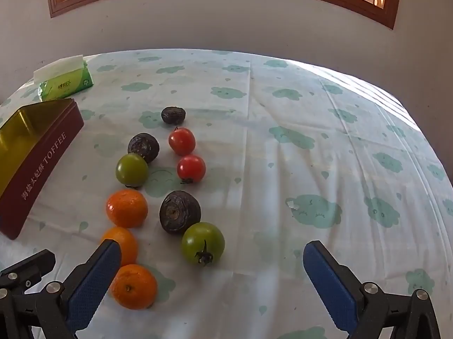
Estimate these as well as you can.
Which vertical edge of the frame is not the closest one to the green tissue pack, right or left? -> Right
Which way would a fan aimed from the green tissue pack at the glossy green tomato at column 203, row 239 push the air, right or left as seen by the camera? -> Right
